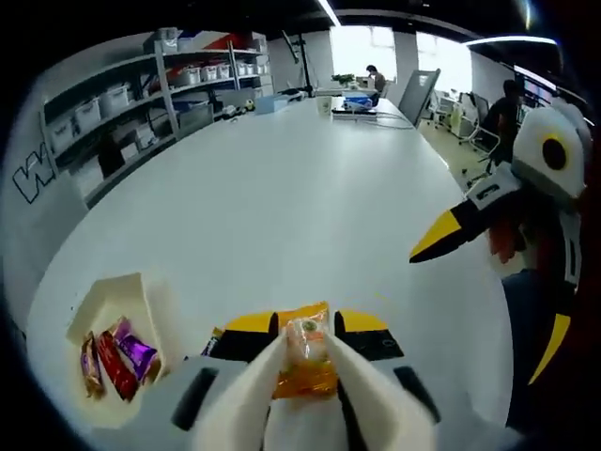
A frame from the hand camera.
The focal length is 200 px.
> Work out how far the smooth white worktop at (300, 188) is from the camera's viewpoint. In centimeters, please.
Its depth is about 30.1 cm.
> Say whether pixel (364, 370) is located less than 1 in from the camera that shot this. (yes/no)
no
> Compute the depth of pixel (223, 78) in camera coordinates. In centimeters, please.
Looks like 224.0 cm.
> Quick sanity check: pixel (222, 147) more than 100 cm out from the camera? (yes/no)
no
